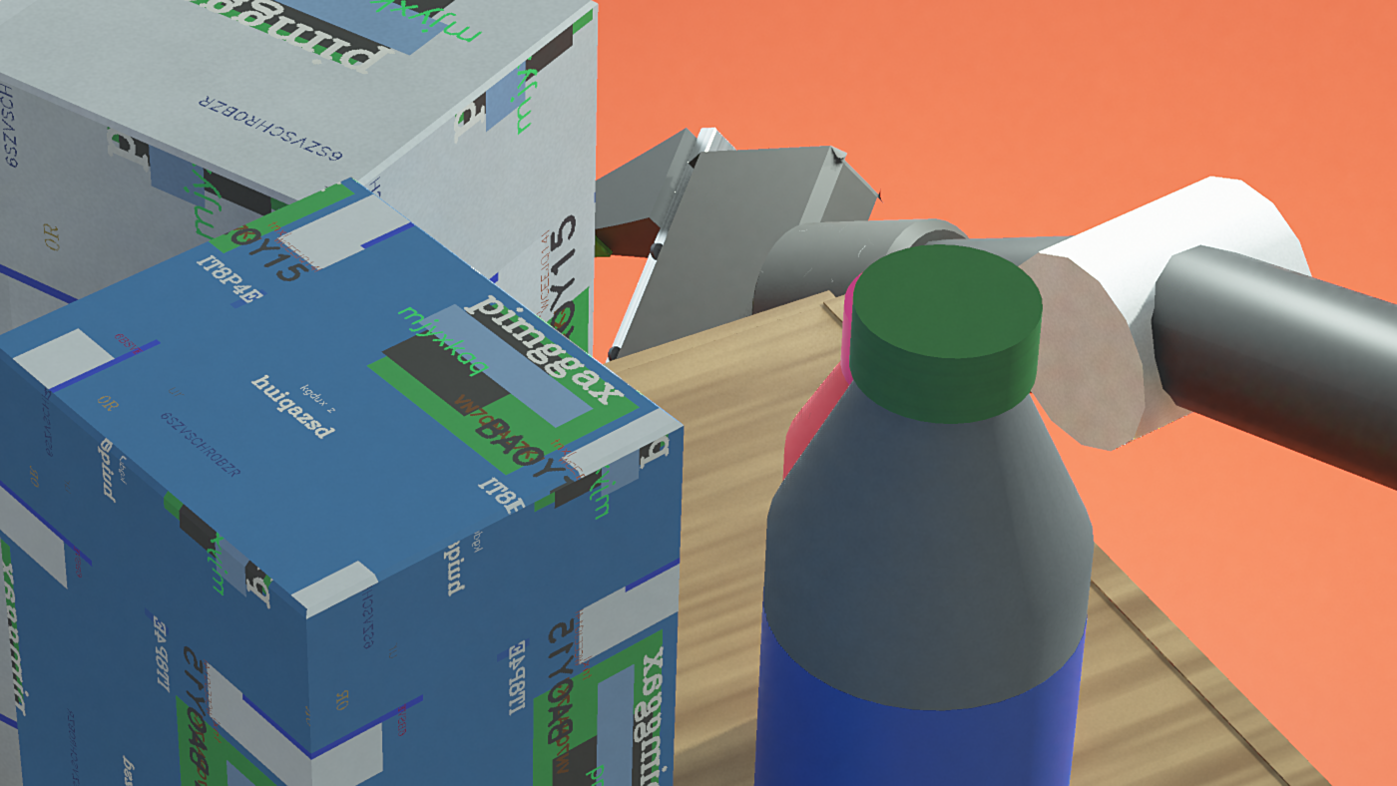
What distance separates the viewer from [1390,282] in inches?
57.51

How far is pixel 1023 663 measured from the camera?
721 mm

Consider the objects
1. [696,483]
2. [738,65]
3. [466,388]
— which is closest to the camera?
[466,388]

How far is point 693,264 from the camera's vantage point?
48.41 inches

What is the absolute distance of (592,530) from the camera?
610 mm

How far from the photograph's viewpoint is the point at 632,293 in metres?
1.445

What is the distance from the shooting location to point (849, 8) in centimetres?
158.1

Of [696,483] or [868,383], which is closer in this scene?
[868,383]

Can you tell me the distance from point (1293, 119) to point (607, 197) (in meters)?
0.349

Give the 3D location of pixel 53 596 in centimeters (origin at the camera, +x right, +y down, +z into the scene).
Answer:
(-9.2, 2.9, 63.8)

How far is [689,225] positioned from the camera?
1.239 metres

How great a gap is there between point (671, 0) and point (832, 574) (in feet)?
2.897

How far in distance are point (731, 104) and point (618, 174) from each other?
0.259 metres

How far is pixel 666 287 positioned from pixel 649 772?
0.589m

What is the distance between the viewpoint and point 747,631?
877mm

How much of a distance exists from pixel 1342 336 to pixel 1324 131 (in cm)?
50.5

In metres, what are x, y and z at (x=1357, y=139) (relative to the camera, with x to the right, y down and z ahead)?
(0.225, -0.087, 1.526)

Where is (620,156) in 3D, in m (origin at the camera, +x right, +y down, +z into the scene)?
(-0.026, -0.080, 1.506)

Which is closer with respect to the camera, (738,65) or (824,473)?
(824,473)

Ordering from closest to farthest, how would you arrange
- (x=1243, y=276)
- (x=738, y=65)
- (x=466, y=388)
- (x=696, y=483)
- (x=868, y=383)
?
(x=466, y=388)
(x=868, y=383)
(x=696, y=483)
(x=1243, y=276)
(x=738, y=65)

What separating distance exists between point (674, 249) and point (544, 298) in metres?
0.506

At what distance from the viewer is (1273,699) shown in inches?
51.11

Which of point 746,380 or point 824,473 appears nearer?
point 824,473
